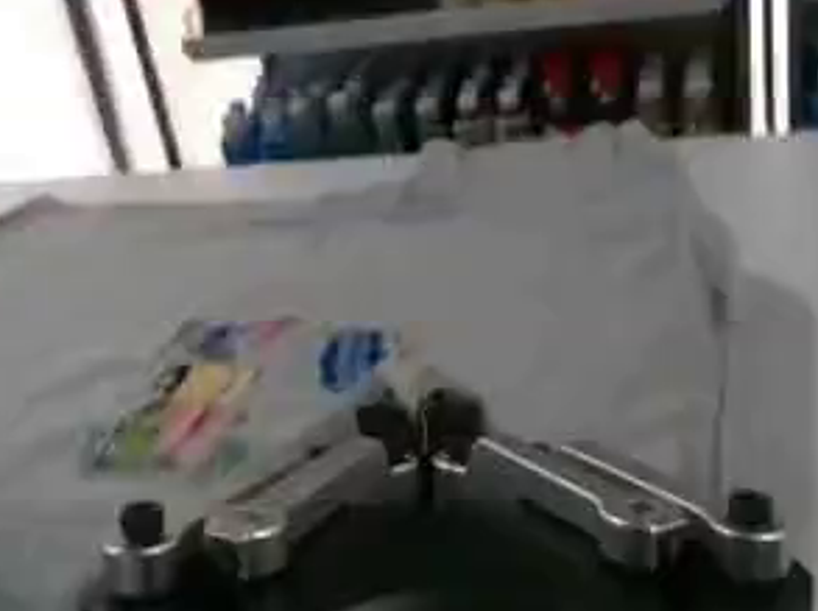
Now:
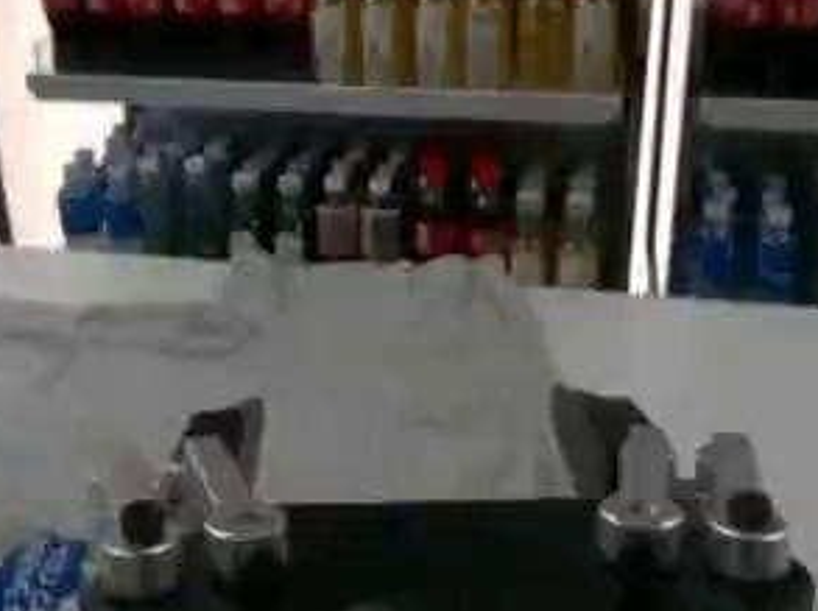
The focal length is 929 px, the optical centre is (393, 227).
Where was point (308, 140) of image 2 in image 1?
[435, 67]
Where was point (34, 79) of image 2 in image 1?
[188, 44]
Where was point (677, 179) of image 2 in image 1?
[789, 53]
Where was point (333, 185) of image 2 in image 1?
[466, 101]
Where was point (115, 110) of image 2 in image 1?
[256, 64]
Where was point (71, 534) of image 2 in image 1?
[365, 331]
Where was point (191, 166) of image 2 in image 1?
[334, 102]
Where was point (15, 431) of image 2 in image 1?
[299, 280]
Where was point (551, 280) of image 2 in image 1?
hidden
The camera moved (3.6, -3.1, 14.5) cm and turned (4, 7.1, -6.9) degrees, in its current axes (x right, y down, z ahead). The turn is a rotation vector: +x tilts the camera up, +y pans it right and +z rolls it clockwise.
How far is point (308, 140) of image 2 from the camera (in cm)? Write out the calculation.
Same point in image 1: (435, 67)
Lens distortion: small
Corrected for the turn = (435, 67) rotated by (-4, -7.1, 6.9) degrees = (335, 132)
Parallax in x = 335 - 308 = 27 px
Pixels from centre = 335 - 393 = -58 px
Depth = (focal length · move right - pixels from centre · move ahead) / parallax = (929 · 3.6 - (-58) · 14.5) / 27 = (3344.4 - (-841)) / 27 = 4185.4 / 27 = 155.0 cm
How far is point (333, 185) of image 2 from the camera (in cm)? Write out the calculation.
Same point in image 1: (466, 101)
Lens distortion: small
Corrected for the turn = (466, 101) rotated by (-4, -7.1, 6.9) degrees = (361, 169)
Parallax in x = 361 - 333 = 28 px
Pixels from centre = 361 - 393 = -32 px
Depth = (focal length · move right - pixels from centre · move ahead) / parallax = (929 · 3.6 - (-32) · 14.5) / 28 = (3344.4 - (-464)) / 28 = 3808.4 / 28 = 136.0 cm
